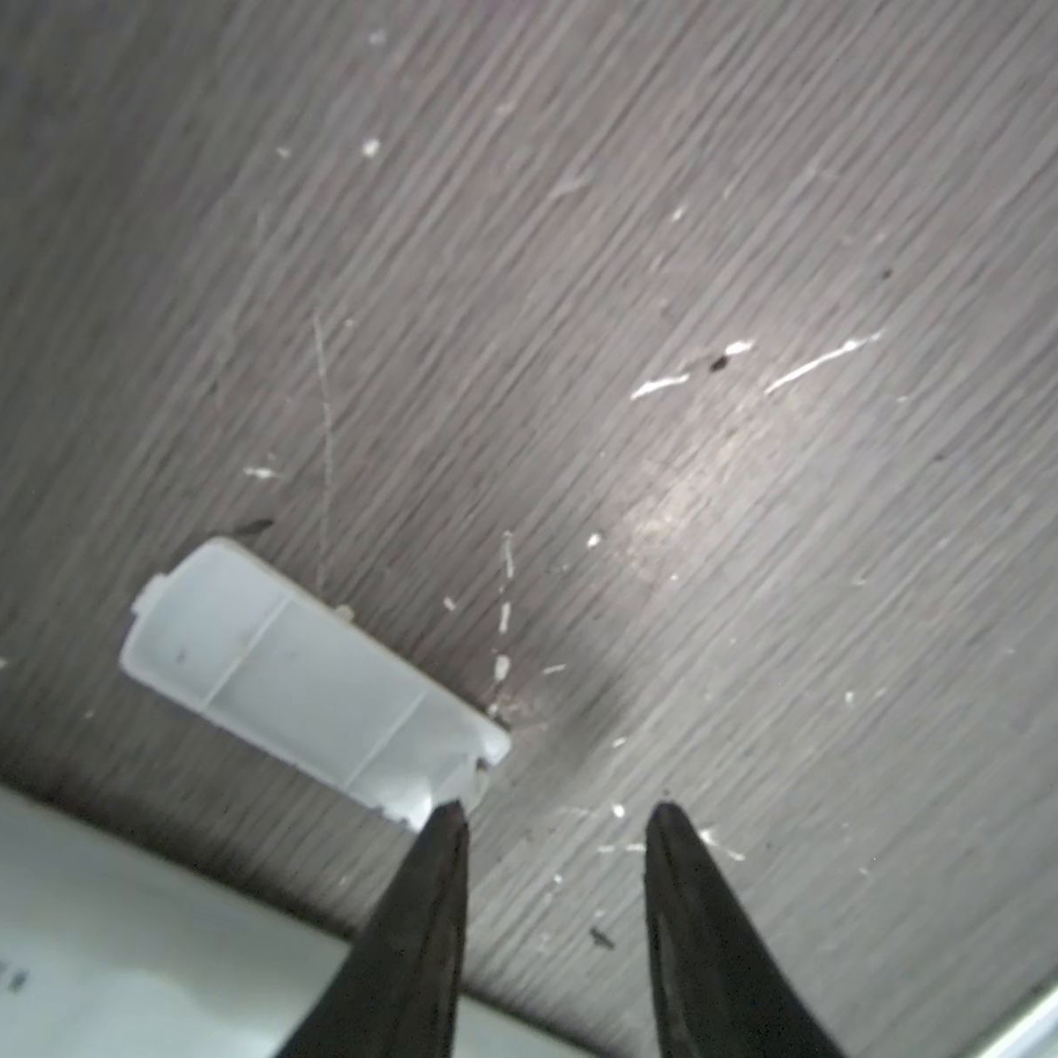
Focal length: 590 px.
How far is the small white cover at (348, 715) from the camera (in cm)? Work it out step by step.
True size ≈ 6.5 cm
Endpoints: (146, 586), (476, 798)
Size in the image = √((476 - 146)² + (798 - 586)²) = 392 px
Distance = focal length × true size / size in the image = 590 × 6.5 / 392 = 9.8 cm
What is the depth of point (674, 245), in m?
0.087
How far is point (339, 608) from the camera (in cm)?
9.6
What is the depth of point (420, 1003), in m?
0.074
